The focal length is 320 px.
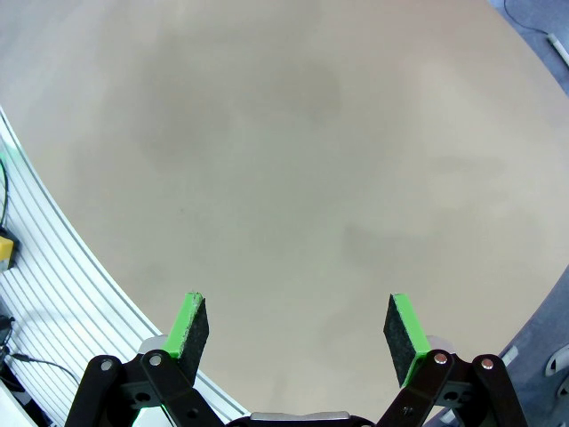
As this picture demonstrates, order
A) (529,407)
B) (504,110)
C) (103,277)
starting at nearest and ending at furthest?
(504,110), (103,277), (529,407)

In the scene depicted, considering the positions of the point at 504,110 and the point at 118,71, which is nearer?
the point at 504,110

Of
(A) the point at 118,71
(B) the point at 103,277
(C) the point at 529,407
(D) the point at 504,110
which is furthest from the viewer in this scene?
(C) the point at 529,407

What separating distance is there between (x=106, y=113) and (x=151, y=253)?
0.589 ft

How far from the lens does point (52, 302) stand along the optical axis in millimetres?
514

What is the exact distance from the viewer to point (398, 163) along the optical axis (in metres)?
0.321

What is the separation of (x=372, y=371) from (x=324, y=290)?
115mm

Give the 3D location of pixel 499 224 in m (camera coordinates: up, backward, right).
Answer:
(-0.005, -0.317, 0.246)

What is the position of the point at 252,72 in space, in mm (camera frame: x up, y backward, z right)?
(159, -326, -34)

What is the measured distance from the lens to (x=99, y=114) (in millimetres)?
338

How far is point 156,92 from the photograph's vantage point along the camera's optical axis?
0.333 m

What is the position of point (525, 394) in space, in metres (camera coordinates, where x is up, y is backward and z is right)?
(-0.782, -1.012, 1.085)

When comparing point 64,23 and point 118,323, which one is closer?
point 64,23

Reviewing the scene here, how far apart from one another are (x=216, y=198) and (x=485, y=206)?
0.976 ft

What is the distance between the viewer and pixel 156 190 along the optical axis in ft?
1.108

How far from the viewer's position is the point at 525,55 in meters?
0.302

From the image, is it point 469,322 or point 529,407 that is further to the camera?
point 529,407

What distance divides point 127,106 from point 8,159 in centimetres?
44.5

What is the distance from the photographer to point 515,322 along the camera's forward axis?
0.320 meters

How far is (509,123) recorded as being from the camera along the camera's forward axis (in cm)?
31.0

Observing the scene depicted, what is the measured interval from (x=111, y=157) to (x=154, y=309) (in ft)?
0.600

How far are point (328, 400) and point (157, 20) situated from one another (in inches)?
19.85

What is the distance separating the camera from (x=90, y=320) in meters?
0.508
